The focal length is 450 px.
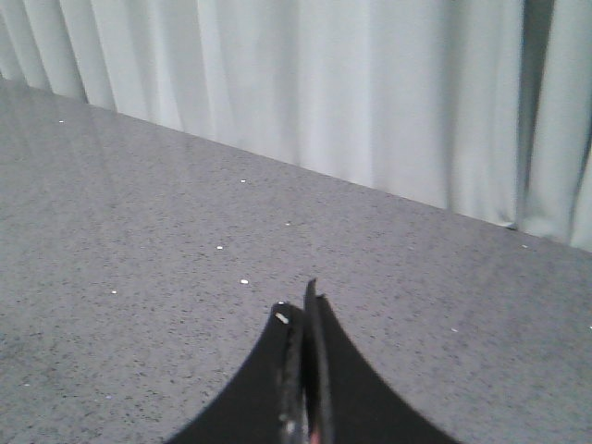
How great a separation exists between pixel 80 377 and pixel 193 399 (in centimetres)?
11.4

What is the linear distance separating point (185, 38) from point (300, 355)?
75.7cm

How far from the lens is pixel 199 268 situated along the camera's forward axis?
1.796 ft

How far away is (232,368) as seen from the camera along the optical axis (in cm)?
42.7

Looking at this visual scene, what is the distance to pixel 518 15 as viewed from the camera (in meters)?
0.452

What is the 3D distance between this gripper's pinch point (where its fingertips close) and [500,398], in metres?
0.347

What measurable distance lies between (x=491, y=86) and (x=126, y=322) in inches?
18.76

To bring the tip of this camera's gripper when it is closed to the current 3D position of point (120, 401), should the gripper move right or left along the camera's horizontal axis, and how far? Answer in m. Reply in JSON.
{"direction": "left", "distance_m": 0.155}

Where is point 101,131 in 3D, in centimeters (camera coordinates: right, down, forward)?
(-37.7, -15.7, 90.3)

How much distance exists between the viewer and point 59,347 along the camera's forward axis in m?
0.458

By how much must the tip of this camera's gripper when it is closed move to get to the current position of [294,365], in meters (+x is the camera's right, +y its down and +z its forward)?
(-0.003, -0.003, -0.032)

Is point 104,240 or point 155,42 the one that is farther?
point 155,42

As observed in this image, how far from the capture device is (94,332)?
47.2cm

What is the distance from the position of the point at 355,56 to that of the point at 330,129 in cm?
11.5

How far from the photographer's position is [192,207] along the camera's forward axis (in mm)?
660

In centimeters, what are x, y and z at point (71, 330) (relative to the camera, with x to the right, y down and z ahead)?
(-22.9, 12.4, 47.6)

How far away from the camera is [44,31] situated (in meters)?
1.008

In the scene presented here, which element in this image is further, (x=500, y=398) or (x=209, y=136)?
(x=209, y=136)

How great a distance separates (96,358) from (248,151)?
44.9cm

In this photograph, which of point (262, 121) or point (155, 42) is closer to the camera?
point (262, 121)

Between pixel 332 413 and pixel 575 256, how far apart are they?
1.865ft

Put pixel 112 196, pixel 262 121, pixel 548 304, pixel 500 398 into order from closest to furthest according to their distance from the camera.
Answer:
pixel 500 398 → pixel 548 304 → pixel 112 196 → pixel 262 121

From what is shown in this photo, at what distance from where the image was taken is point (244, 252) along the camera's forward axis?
57.0cm

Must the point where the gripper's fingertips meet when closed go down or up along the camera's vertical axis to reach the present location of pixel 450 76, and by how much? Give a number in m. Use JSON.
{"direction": "up", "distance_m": 0.193}

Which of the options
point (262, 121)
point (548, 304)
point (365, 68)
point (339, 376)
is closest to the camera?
point (339, 376)

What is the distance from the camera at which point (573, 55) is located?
0.448m

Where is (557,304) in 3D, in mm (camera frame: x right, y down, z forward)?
(273, 97, 475)
